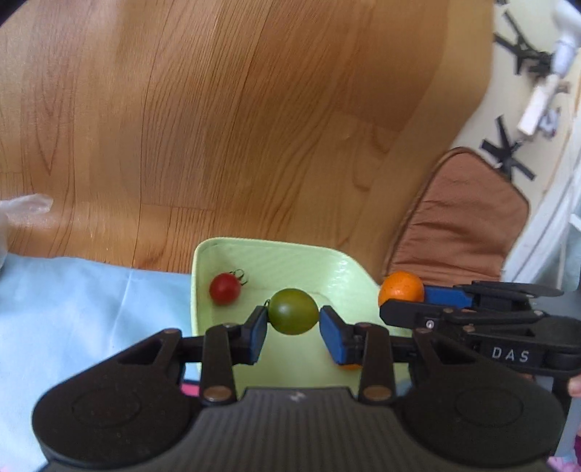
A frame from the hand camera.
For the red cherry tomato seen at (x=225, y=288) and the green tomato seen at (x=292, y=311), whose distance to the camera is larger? The red cherry tomato.
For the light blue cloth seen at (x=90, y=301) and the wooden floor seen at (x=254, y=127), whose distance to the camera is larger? The wooden floor.
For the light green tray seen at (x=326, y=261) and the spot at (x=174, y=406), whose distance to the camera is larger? The light green tray seen at (x=326, y=261).
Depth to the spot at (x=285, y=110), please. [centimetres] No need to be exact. ~23 centimetres.
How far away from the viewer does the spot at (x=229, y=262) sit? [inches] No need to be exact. ~10 inches.
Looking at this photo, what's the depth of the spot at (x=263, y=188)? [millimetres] ~289 millimetres.
